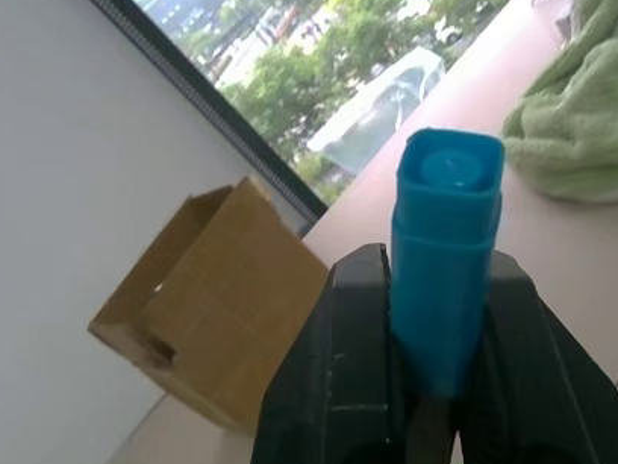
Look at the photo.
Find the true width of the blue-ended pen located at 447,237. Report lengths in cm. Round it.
Looks like 1 cm.
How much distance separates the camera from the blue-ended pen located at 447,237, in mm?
That's 63 mm.
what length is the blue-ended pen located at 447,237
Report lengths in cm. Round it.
Around 3 cm long.
